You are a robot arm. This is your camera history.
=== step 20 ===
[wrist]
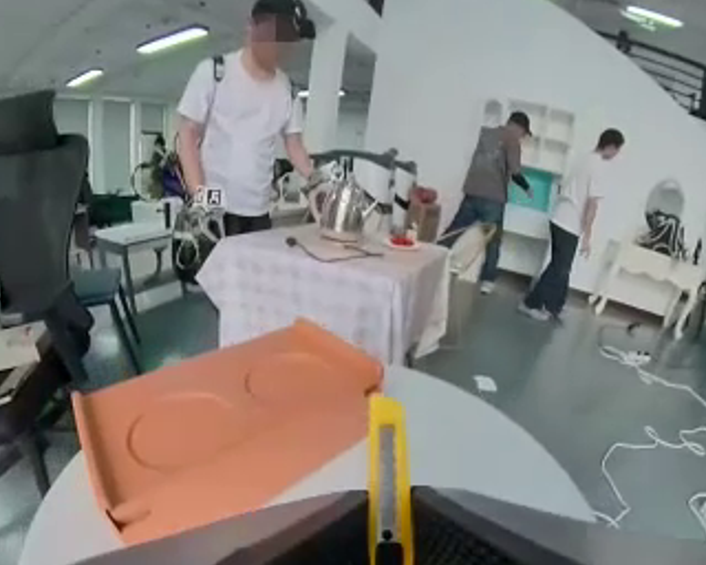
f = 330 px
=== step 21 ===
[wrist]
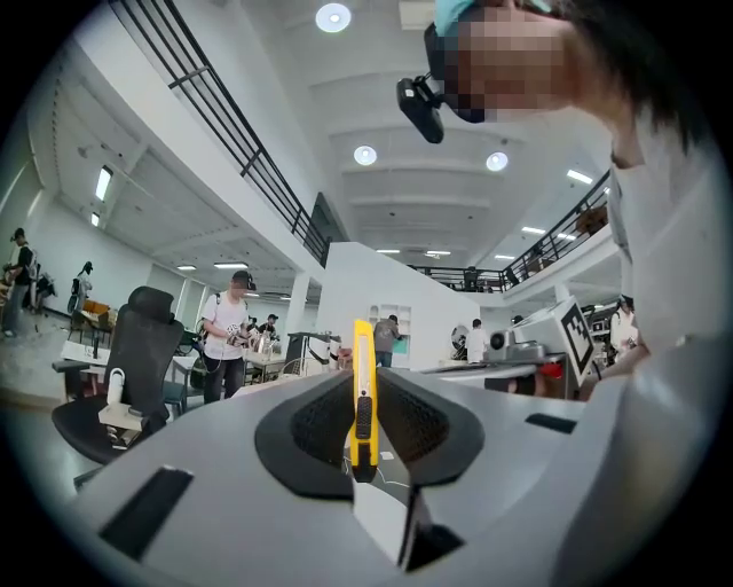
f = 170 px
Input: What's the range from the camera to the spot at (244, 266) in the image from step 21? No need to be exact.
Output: Approximately 3.2 meters.
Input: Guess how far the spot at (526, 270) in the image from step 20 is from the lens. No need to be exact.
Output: About 3.3 meters.
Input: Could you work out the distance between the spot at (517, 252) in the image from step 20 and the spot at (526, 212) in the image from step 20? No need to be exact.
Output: Close to 0.4 meters.
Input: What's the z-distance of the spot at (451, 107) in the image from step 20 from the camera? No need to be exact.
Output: That's 3.3 meters.
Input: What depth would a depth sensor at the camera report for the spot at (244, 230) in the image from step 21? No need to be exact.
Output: Depth: 2.3 meters.
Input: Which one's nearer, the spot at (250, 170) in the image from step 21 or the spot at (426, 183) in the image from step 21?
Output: That's the spot at (250, 170) in the image from step 21.
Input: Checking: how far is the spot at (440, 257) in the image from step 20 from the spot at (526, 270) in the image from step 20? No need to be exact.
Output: Somewhere around 2.7 meters.
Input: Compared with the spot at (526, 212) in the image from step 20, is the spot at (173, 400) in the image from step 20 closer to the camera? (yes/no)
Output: Yes.
